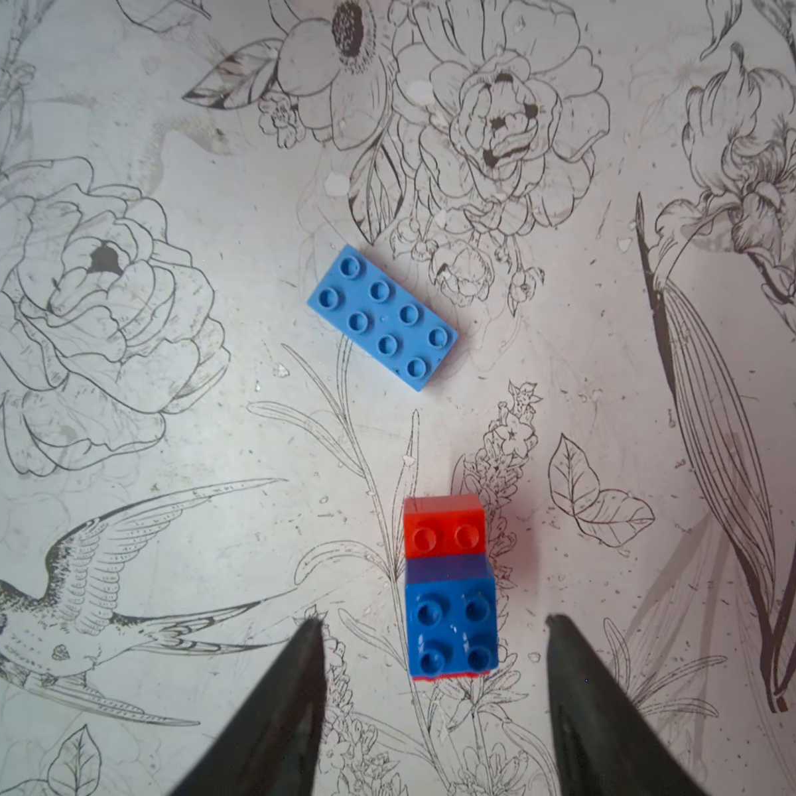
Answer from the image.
Give the horizontal offset in the image from the fingertips to the blue lego brick near [360, 300]. Use millimetres.
=> 35 mm left
How far must you still advance to be level with the blue lego brick near [360, 300]? Use millimetres.
=> Roughly 134 mm
Report the blue lego brick near [360, 300]'s offset above or below the gripper's aim line in the gripper's frame. Use millimetres.
=> 32 mm up
